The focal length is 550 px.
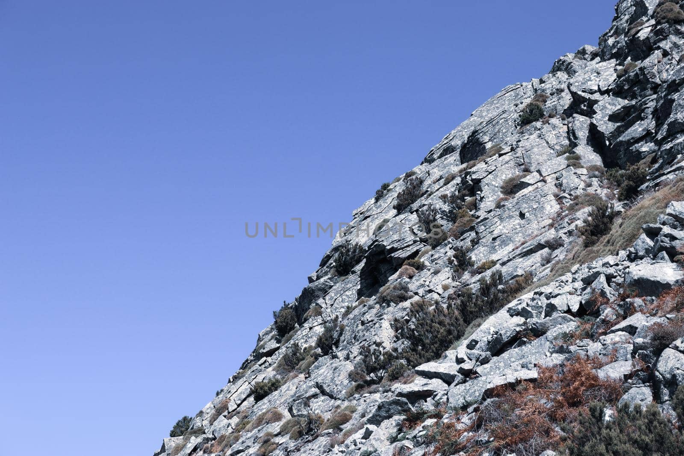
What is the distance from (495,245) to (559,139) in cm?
996

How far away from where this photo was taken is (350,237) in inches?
1607

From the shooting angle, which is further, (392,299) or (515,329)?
(392,299)

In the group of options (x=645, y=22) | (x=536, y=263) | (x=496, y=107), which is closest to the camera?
(x=536, y=263)

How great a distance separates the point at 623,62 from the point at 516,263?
20179 millimetres

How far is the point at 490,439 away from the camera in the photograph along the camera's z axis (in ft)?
34.6

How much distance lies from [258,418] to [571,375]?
19733 millimetres

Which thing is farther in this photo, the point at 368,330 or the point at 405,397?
the point at 368,330

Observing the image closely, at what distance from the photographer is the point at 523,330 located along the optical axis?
14000mm

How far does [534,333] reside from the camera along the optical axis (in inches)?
543

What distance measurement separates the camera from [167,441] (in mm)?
35438

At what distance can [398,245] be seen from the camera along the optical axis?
32.2m

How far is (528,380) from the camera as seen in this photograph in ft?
37.8

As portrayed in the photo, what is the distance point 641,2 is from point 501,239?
2348cm

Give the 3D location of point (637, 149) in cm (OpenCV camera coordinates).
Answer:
(1465, -390, 2728)

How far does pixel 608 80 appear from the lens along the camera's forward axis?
34250mm

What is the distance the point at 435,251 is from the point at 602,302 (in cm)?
1668

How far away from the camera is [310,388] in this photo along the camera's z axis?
25.7 meters

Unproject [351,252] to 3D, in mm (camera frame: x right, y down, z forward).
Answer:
(652, 1680, 37250)

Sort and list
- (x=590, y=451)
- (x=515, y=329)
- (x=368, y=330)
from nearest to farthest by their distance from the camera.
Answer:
(x=590, y=451) → (x=515, y=329) → (x=368, y=330)

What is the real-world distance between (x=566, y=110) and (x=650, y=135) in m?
8.24

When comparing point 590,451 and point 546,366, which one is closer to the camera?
point 590,451

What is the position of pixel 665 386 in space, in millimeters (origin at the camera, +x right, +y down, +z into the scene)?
(5326, 2605, 9055)
